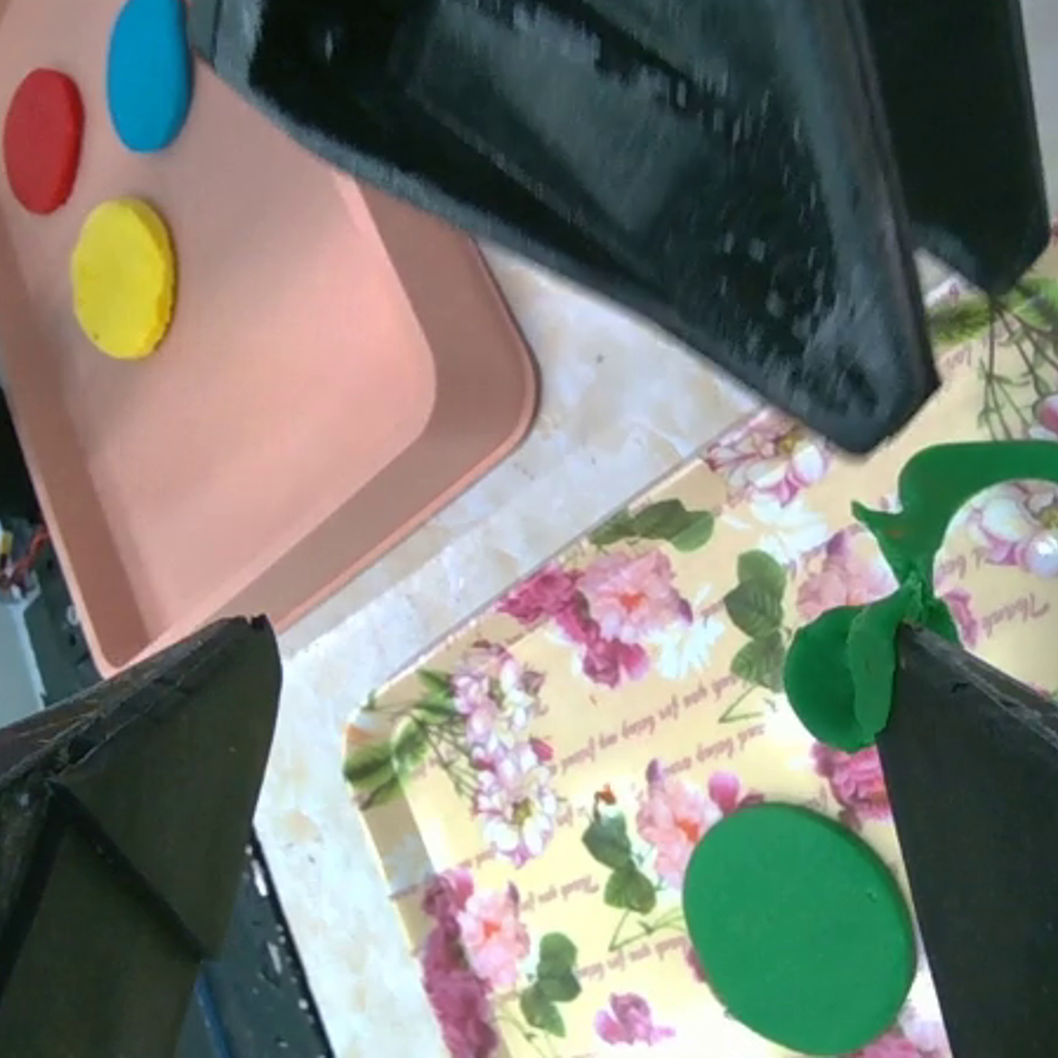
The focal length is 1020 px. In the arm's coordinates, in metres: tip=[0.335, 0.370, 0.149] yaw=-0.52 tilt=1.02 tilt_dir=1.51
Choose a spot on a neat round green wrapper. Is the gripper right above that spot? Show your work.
Neat round green wrapper: at (792, 917)
Spot straight below the gripper: (870, 585)
Error right in the picture ≈ -0.019 m
Error up in the picture ≈ -0.087 m
Picture right, in the arm's axes = (cos(yaw), sin(yaw)) = (cos(-0.52), sin(-0.52)) = (0.868, -0.497)
Picture up, in the arm's axes = (-sin(yaw), cos(yaw)) = (0.497, 0.868)
Move = error right * picture right + error up * picture up = -0.019 * (0.868, -0.497) + (-0.087) * (0.497, 0.868) = (-0.060, -0.066) m
Goal = tip + move = (0.335, 0.370) + (-0.060, -0.066) = (0.275, 0.304) m
Length of the move = sqrt((-0.060)^2 + (-0.066)^2) = 0.089 m
Lined up (within 0.02 m)? 0.089 >= 0.02, so no
